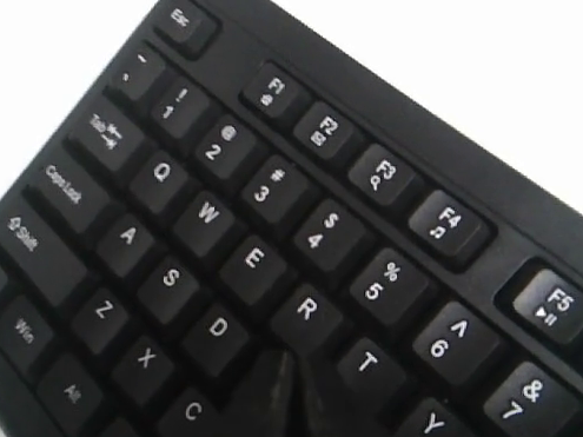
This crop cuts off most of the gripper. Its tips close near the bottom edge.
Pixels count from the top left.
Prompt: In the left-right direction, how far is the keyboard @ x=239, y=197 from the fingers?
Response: 1.4 centimeters left

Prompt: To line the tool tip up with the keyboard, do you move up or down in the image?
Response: Up

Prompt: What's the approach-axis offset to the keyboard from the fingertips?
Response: 4.8 centimeters

